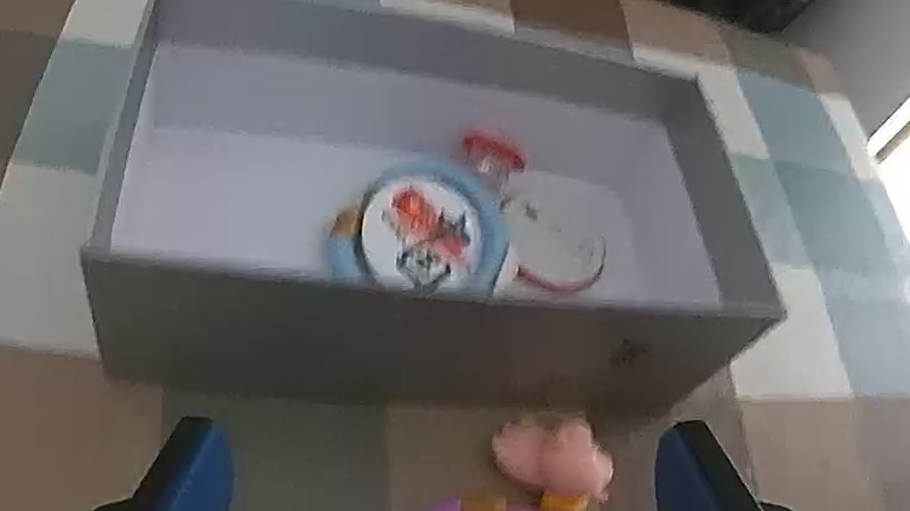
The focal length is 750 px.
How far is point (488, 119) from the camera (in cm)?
25.3
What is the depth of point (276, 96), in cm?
23.6
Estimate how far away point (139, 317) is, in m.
0.16
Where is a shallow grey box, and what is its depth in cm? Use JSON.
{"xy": [262, 114], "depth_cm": 24.1}
